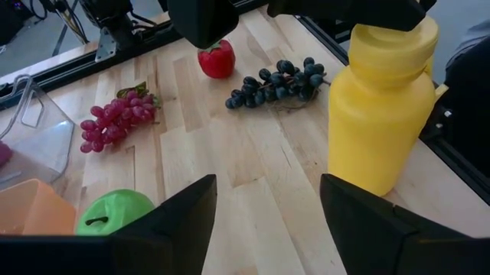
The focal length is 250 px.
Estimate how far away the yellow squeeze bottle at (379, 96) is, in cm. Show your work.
Real span ≈ 6.9 cm
Opposite edges: (334, 79), (428, 116)
Apparent span = √((428 - 334)² + (116 - 79)²) = 101 px
Depth = focal length · real span / apparent span = 250 · 6.9 / 101 = 17.1 cm
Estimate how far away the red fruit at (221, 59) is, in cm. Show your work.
Real span ≈ 6.0 cm
Opposite edges: (202, 69), (234, 54)
Apparent span = √((234 - 202)² + (69 - 54)²) = 35 px
Depth = focal length · real span / apparent span = 250 · 6.0 / 35 = 42.9 cm
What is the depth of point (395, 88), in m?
0.16
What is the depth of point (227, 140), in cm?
36.1
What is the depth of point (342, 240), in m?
0.09
